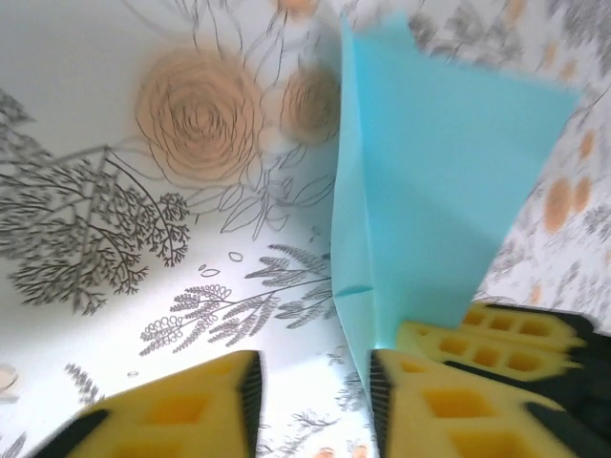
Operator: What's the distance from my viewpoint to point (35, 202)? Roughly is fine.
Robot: The distance from the camera to point (35, 202) is 10 centimeters.
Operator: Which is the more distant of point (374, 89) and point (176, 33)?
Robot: Of point (374, 89) and point (176, 33), the camera is farther from point (374, 89).
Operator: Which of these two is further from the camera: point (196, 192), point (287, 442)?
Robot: Between point (196, 192) and point (287, 442), the greater distance from the camera belongs to point (287, 442).
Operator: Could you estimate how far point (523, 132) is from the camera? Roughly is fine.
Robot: Relative to the camera, point (523, 132) sits at a depth of 11 centimeters.
